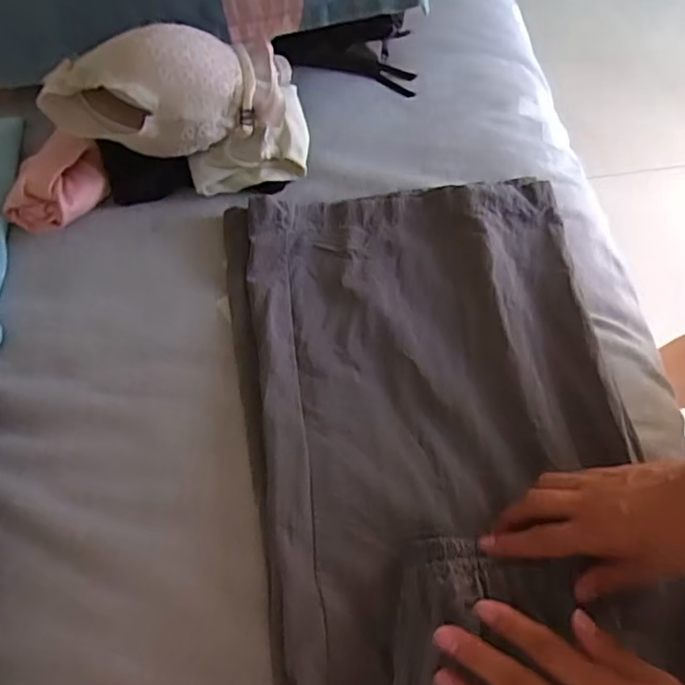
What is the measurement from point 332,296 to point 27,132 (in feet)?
1.07

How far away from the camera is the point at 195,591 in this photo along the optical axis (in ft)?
1.37

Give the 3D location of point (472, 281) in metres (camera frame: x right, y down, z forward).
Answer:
(0.109, -0.051, 0.500)

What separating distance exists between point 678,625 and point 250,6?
22.24 inches

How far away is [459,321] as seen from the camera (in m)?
0.49

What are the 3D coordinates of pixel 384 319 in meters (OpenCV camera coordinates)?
(0.034, -0.019, 0.495)

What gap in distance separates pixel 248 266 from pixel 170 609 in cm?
26.4

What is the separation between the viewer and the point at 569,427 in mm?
465

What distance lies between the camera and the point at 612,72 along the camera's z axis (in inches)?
48.45

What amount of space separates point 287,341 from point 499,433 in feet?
0.60

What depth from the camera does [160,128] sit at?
0.45 metres

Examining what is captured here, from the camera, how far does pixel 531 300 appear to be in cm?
50.5

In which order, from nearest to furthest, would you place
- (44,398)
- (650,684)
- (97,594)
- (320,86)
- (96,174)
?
(650,684) < (97,594) < (44,398) < (96,174) < (320,86)

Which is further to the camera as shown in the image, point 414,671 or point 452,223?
point 452,223

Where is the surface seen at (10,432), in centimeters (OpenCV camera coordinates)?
(-25.0, 6.8, 44.9)

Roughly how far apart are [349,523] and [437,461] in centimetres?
8.4

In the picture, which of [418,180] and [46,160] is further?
[418,180]

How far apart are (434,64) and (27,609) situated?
59.8 cm

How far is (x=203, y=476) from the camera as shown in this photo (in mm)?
445

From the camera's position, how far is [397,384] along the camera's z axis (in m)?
0.48

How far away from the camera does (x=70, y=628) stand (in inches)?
15.91

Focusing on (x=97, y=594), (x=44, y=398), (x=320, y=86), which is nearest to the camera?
(x=97, y=594)

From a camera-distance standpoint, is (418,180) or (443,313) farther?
(418,180)
